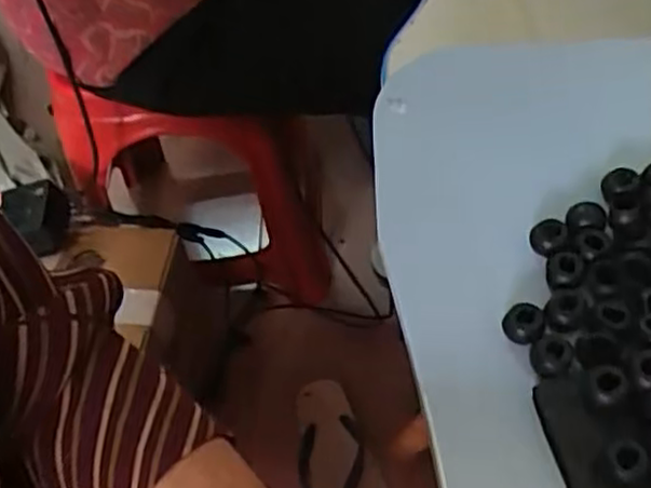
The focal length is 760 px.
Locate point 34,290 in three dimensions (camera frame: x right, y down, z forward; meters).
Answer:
(-0.122, 0.020, 0.317)

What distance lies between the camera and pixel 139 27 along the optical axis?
70.9cm

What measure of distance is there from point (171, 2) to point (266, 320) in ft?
1.659

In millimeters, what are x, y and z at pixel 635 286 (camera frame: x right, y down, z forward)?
(131, 18, 320)

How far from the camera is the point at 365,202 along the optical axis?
1.136 m

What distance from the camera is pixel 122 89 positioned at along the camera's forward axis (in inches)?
31.40

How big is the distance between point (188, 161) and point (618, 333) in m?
0.979

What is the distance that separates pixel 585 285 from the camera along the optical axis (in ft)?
1.066

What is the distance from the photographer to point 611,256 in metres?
0.330

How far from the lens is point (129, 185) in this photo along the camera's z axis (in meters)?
1.273

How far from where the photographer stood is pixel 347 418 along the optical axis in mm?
1027

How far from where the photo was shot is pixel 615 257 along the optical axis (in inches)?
12.93

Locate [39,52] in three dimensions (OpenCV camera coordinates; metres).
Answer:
(-0.284, -0.190, 0.753)

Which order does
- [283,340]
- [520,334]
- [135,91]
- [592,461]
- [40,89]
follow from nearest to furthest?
[592,461] < [520,334] < [135,91] < [283,340] < [40,89]

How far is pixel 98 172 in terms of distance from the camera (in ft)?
2.851

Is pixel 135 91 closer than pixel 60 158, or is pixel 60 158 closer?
pixel 135 91

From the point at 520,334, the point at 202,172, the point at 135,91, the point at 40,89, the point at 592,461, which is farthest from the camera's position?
the point at 40,89

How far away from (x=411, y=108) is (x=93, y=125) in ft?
1.802

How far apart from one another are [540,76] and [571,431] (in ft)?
0.585

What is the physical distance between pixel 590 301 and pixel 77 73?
584mm

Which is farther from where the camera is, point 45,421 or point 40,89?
point 40,89

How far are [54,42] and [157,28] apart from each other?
0.346 feet
